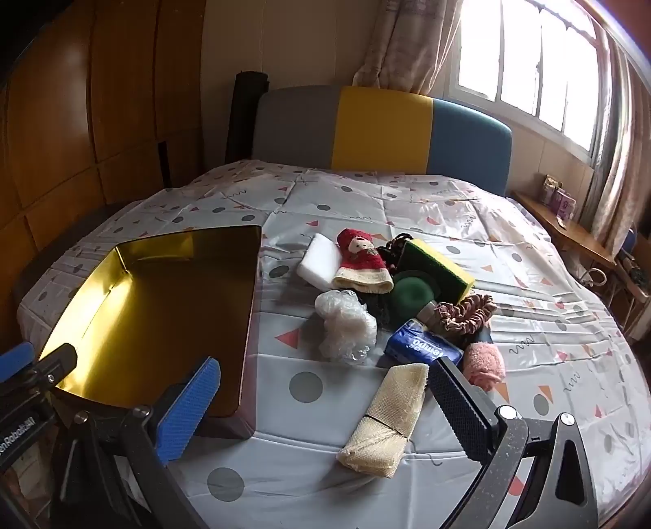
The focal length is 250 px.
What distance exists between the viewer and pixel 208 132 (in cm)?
120.0

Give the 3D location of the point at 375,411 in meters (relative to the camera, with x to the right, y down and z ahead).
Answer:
(0.043, 0.105, 0.185)

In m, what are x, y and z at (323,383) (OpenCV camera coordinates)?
(0.000, 0.092, 0.219)

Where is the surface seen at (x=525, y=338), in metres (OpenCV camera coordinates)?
(0.297, 0.080, 0.272)

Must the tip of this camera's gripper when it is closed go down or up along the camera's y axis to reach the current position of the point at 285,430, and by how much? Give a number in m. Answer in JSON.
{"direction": "down", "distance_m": 0.085}

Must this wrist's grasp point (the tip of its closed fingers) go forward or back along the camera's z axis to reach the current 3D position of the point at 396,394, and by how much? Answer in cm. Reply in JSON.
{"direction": "forward", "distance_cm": 6.0}

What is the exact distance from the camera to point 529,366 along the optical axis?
0.772 feet

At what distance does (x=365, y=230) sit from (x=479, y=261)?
0.23 metres

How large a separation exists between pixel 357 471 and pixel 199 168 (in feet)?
5.23

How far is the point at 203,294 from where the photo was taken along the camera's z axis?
0.30m

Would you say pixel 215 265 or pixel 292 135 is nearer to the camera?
pixel 215 265

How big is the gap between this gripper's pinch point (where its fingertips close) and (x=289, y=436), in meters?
0.10

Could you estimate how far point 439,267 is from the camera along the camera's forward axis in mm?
276

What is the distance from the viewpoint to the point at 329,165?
0.92 meters

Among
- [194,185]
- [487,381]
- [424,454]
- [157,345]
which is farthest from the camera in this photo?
[194,185]

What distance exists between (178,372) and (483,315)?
33.3 centimetres

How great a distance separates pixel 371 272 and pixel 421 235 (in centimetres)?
23.4

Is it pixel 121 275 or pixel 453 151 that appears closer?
pixel 121 275

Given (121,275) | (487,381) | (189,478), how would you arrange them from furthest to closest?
(121,275)
(487,381)
(189,478)

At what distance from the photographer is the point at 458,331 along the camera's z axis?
234 millimetres

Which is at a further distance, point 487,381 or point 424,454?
point 487,381

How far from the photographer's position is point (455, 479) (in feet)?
0.47

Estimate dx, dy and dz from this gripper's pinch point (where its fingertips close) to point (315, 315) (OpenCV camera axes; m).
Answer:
(-0.011, -0.001, 0.156)

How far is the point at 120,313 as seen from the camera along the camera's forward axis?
260 millimetres

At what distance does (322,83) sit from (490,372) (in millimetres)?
1311

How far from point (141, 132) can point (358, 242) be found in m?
1.18

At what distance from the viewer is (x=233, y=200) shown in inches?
21.55
